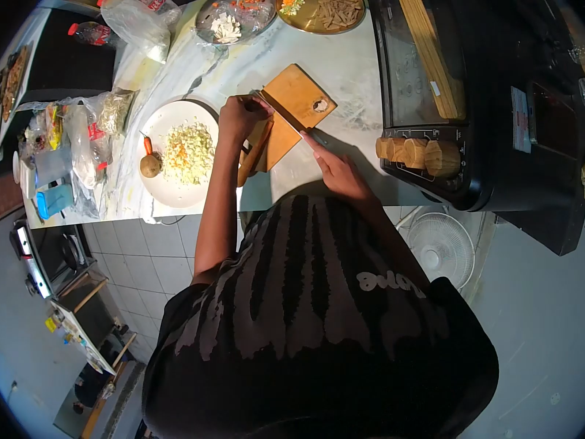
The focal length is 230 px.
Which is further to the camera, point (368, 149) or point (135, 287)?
point (135, 287)

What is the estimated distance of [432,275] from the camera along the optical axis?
1085 mm

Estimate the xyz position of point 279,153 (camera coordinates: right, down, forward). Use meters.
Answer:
(-0.027, -0.139, 0.459)

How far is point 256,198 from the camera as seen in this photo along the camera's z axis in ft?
1.669

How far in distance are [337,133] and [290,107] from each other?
11.3 centimetres

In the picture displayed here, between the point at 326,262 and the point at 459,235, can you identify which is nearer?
the point at 326,262

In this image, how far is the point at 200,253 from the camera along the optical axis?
0.370m

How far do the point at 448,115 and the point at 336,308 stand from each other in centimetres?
22.6

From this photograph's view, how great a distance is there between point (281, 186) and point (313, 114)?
17.0cm

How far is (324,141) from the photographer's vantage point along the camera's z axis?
45.3 cm

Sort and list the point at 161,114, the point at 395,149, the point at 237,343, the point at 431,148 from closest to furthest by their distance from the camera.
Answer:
the point at 237,343
the point at 431,148
the point at 395,149
the point at 161,114

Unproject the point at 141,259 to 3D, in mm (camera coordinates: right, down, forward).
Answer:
(-1443, 363, 1762)

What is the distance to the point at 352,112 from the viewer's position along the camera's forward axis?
427 mm

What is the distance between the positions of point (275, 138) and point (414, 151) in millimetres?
291

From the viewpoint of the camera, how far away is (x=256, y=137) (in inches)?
17.13

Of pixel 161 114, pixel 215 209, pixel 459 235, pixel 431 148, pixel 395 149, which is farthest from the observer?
pixel 459 235

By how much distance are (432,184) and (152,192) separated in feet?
1.979

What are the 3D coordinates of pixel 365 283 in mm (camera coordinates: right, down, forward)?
(76, 67, 220)

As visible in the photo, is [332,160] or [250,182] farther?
[250,182]

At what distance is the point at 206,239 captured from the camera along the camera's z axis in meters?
0.368

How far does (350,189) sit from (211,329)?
312 millimetres

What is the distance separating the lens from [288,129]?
1.453 feet

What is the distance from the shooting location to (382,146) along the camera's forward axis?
1.186 ft
